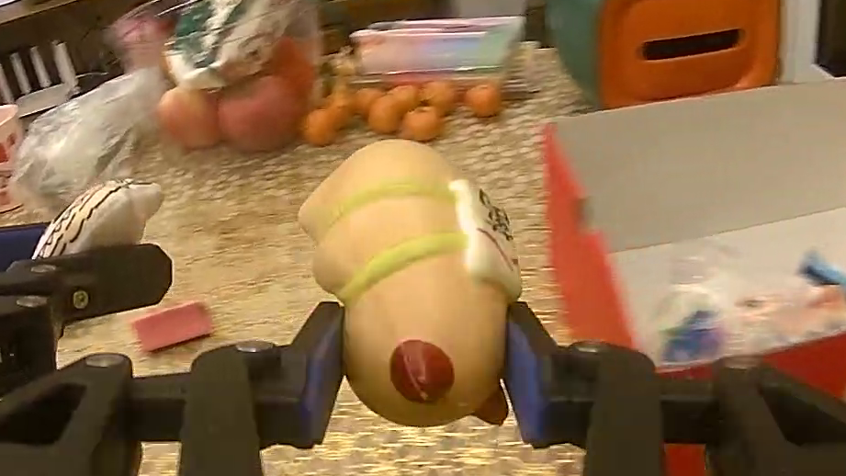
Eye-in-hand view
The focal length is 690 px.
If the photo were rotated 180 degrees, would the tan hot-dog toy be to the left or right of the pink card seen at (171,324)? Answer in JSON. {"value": "left"}
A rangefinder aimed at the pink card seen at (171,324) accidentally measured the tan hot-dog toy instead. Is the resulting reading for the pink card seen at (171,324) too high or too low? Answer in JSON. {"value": "too low"}
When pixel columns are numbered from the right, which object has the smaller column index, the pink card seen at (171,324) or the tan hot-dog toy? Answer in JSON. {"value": "the tan hot-dog toy"}
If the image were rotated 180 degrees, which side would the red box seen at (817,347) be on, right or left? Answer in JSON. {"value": "left"}
